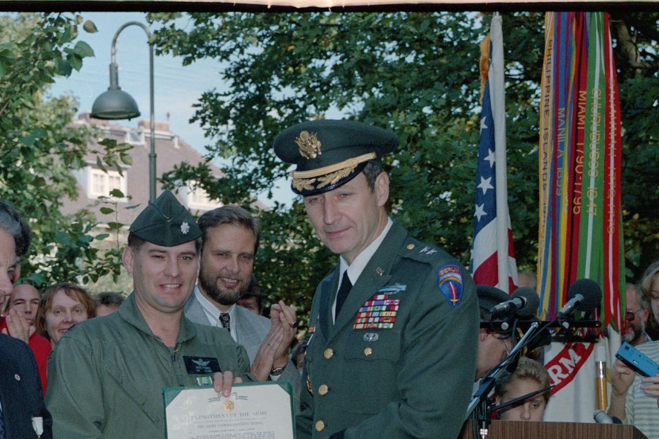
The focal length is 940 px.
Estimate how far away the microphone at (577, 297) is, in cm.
387.9
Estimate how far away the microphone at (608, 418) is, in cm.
366.1
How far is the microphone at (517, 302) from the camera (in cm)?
380.3
